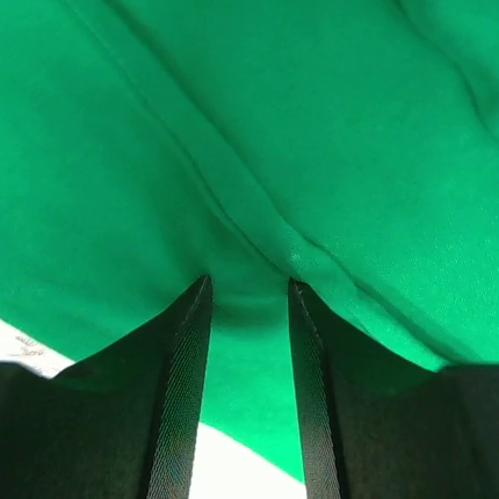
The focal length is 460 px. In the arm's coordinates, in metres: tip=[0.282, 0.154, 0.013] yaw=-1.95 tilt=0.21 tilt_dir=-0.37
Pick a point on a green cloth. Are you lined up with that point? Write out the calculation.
Green cloth: at (382, 122)
Going straight down, the gripper lands at: (248, 284)
Gap right in the image ≈ 0.033 m
Gap up in the image ≈ 0.057 m
Image right, in the arm's axes = (cos(yaw), sin(yaw)) = (cos(-1.95), sin(-1.95)) = (-0.370, -0.929)
Image up, in the arm's axes = (-sin(yaw), cos(yaw)) = (0.929, -0.370)
Move = gap right · image right + gap up · image up = 0.033 · (-0.370, -0.929) + 0.057 · (0.929, -0.370) = (0.041, -0.052) m
Target = tip + move = (0.282, 0.154) + (0.041, -0.052) = (0.323, 0.102) m
Distance to move = √(0.041² + (-0.052)²) = 0.066 m
Lined up (within 0.02 m)? 0.066 ≥ 0.02, so no
